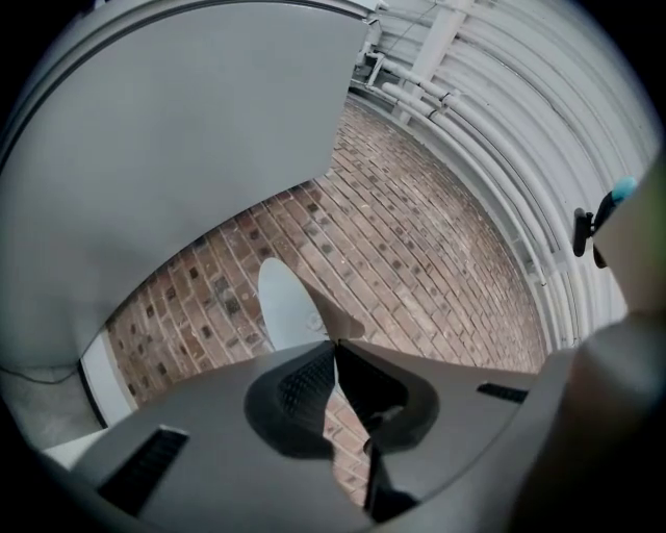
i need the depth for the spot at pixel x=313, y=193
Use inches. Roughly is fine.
about 23 in
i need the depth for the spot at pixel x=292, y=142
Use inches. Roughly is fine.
about 13 in
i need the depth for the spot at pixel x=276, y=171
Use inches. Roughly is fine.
about 15 in
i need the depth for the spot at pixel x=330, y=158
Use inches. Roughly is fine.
about 19 in
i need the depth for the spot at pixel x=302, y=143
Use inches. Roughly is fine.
about 14 in
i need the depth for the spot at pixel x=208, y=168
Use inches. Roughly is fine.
about 10 in
